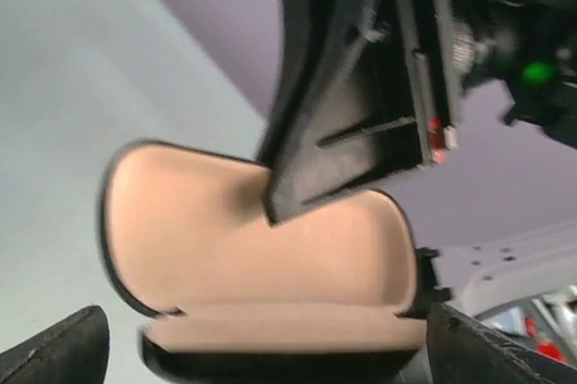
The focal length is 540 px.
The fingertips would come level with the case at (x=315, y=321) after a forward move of 0.4 inches.
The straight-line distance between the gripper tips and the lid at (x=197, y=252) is 1.9 inches.
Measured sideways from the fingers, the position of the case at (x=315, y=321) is 0.6 inches right.
